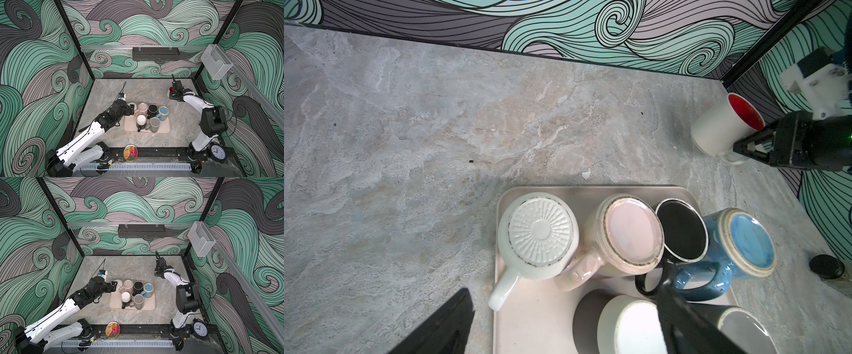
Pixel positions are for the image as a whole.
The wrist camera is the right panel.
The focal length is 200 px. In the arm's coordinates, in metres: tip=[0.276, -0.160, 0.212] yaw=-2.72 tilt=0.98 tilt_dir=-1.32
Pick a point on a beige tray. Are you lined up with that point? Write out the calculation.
Beige tray: at (539, 322)
Going straight down, the gripper lands at: (529, 295)
Error right in the picture ≈ 0.014 m
Error up in the picture ≈ -0.029 m
Picture right, in the arm's axes = (cos(yaw), sin(yaw)) = (cos(-2.72), sin(-2.72)) = (-0.912, -0.409)
Picture up, in the arm's axes = (-sin(yaw), cos(yaw)) = (0.409, -0.912)
Move = error right × picture right + error up × picture up = 0.014 × (-0.912, -0.409) + (-0.029) × (0.409, -0.912) = (-0.025, 0.021) m
Target = tip + move = (0.276, -0.160) + (-0.025, 0.021) = (0.251, -0.139) m
Length of the move = √((-0.025)² + 0.021²) = 0.033 m
Lined up (within 0.02 m)? 0.033 ≥ 0.02, so no
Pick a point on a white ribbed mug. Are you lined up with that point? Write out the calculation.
White ribbed mug: at (539, 236)
Going straight down, the gripper lands at: (529, 295)
Error right in the picture ≈ 0.000 m
Error up in the picture ≈ 0.053 m
Picture right, in the arm's axes = (cos(yaw), sin(yaw)) = (cos(-2.72), sin(-2.72)) = (-0.912, -0.409)
Picture up, in the arm's axes = (-sin(yaw), cos(yaw)) = (0.409, -0.912)
Move = error right × picture right + error up × picture up = 0.000 × (-0.912, -0.409) + 0.053 × (0.409, -0.912) = (0.022, -0.048) m
Target = tip + move = (0.276, -0.160) + (0.022, -0.048) = (0.298, -0.208) m
Length of the move = √(0.022² + (-0.048)²) = 0.053 m
Lined up (within 0.02 m)? 0.053 ≥ 0.02, so no
